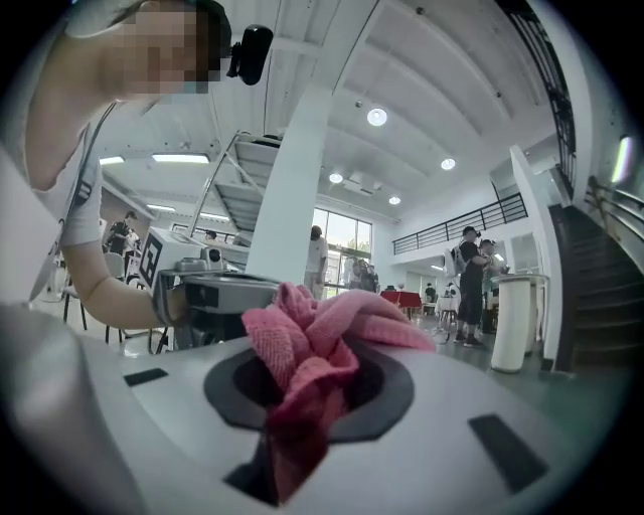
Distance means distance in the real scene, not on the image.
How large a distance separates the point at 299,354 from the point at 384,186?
6.31m

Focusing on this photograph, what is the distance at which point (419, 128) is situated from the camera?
9.802 feet

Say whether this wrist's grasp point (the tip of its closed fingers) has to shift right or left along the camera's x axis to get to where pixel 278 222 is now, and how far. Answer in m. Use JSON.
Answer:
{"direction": "left", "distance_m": 0.171}

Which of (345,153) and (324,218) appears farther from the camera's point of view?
(324,218)

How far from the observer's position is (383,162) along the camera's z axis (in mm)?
4280

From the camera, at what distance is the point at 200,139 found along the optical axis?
1.68m

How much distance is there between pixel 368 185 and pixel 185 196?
20.050 feet

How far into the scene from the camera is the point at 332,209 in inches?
242.94

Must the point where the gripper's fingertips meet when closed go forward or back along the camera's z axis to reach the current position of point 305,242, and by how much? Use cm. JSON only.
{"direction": "forward", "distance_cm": 55.6}

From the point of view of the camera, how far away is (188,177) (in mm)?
2667

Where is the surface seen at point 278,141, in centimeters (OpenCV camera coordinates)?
(-31.1, -87.9, 97.8)

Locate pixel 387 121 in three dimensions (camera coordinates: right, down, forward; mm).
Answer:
(1804, -3535, 2984)

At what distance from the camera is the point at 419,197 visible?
5295 millimetres

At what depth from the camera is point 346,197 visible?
5.96 metres

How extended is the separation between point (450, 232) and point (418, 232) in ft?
3.98

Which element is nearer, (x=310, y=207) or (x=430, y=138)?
(x=310, y=207)

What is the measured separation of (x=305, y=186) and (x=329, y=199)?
18.054 ft

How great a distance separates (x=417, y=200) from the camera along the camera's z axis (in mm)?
5407

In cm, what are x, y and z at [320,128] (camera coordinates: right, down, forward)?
(1.0, -83.2, 81.4)

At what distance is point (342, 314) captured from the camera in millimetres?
89

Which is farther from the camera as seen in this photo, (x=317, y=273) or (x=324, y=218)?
(x=324, y=218)

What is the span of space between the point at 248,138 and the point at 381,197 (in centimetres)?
589.6

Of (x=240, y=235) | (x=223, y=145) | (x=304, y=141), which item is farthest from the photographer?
(x=223, y=145)

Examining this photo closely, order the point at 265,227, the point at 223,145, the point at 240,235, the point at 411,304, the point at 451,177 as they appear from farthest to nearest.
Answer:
the point at 451,177, the point at 411,304, the point at 223,145, the point at 240,235, the point at 265,227

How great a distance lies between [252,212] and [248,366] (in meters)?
1.34

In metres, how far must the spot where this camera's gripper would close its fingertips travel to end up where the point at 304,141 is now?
0.98

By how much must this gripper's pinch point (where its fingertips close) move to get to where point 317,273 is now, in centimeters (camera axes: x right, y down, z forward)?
(-1.9, 24.6, 254.6)
